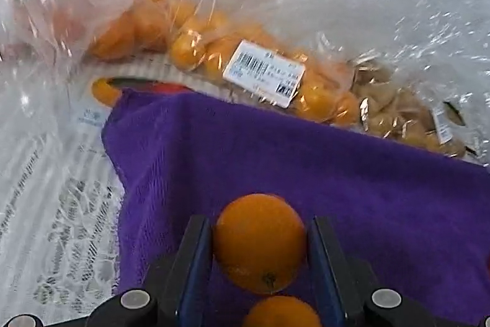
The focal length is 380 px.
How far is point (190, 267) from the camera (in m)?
0.089
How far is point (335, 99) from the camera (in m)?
0.303
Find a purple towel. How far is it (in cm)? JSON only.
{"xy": [428, 218], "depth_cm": 26.0}
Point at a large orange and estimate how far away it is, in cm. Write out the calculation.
Pixel: (259, 235)
Opposite edges: (237, 285), (281, 198)
Span in pixels = √((281 - 237)² + (285 - 198)²) = 97 px
Actual span ≈ 3.0 cm
Distance from the camera = focal length · actual span / span in pixels = 380 · 3.0 / 97 = 11.8 cm
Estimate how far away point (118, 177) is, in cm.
20.1
